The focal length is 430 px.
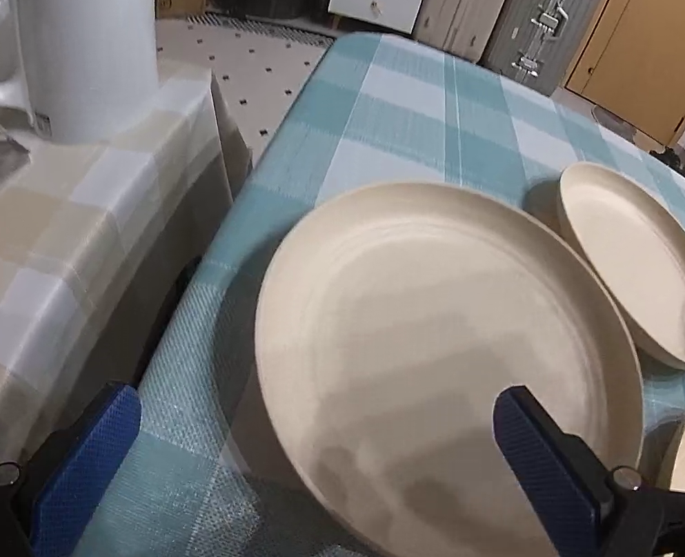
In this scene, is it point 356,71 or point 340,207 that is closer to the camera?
point 340,207

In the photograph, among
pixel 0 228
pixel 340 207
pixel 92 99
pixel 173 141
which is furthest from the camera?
pixel 173 141

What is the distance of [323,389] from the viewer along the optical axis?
0.189 meters

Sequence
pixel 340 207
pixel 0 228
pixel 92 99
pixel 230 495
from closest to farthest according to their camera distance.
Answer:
pixel 230 495
pixel 340 207
pixel 0 228
pixel 92 99

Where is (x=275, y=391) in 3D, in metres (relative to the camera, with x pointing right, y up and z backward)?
(-0.026, -0.045, -0.162)

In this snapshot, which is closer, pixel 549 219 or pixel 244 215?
pixel 244 215

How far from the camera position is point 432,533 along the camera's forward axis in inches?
6.03

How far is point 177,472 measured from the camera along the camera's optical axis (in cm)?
15.1

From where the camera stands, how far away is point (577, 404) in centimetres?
21.3

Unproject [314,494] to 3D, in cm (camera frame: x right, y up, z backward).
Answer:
(-0.9, -7.8, -13.7)

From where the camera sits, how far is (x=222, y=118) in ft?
1.832

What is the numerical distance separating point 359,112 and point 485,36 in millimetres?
1642

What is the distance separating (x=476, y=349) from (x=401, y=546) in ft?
0.379

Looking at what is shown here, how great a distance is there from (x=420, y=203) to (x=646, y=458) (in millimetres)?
230

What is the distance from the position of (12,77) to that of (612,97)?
116.92 inches

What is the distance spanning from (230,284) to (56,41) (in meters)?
0.317

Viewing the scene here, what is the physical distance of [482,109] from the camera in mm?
416

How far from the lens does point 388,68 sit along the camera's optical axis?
1.383ft

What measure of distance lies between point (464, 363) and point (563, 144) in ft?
1.148

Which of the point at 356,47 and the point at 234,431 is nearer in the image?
the point at 234,431

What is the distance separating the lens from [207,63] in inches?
53.41

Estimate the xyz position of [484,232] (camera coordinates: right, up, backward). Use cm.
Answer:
(9.2, 2.9, -25.9)

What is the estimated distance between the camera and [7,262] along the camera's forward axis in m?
0.276
